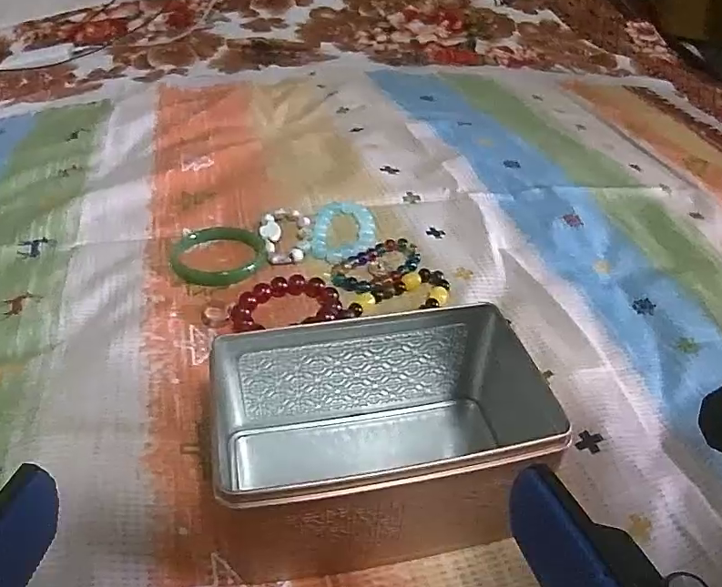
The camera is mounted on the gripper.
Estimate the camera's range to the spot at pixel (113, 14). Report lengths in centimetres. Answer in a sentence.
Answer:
It's about 94.1 centimetres away.
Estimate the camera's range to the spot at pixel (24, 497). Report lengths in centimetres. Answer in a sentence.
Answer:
It's about 8.5 centimetres away.
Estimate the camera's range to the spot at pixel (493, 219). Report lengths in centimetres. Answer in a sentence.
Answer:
It's about 48.1 centimetres away.
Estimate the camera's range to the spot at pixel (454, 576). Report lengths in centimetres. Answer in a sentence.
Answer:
It's about 22.6 centimetres away.
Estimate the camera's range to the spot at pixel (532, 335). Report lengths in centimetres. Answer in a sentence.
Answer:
It's about 36.0 centimetres away.
